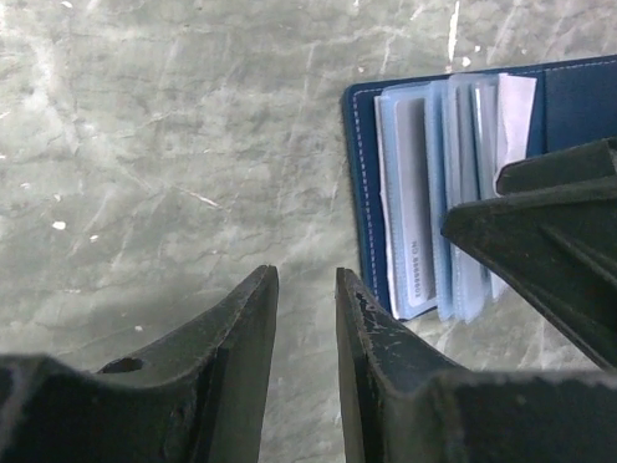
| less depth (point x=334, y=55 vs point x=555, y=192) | point x=555, y=192 |
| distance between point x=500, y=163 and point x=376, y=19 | 0.090 meters |
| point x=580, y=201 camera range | 0.140 meters |
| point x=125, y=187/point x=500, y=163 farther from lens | point x=500, y=163 |
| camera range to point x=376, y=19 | 0.190 meters |
